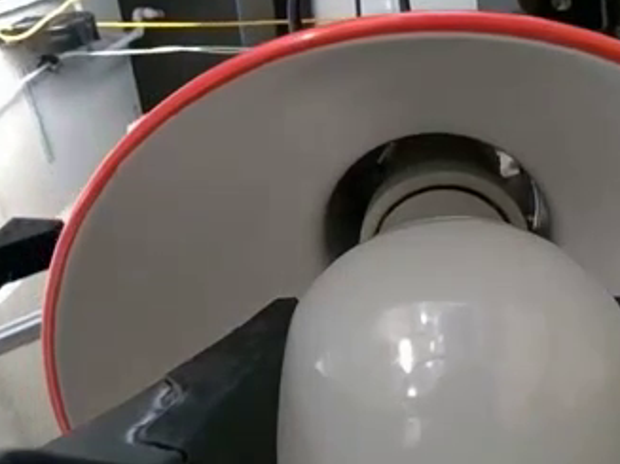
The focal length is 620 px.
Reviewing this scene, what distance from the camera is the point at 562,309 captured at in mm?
84

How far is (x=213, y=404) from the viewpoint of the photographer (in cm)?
7.1

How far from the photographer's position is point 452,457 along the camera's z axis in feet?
0.257

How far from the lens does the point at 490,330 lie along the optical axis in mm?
82

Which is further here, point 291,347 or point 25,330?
point 25,330

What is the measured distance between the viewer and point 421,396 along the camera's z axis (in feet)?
0.264

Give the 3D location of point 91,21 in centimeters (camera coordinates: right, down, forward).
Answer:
(-91.0, -89.4, 273.4)

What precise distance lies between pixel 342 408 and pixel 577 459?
0.032 m

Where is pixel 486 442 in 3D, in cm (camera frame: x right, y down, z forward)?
(2.3, 2.7, 7.8)

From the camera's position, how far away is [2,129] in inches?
103.04

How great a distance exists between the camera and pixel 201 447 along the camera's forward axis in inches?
2.61

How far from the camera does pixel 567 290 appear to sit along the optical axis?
86 mm

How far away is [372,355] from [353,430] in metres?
0.010

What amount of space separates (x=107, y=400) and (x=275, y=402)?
3.20 inches

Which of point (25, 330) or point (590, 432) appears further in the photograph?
point (25, 330)
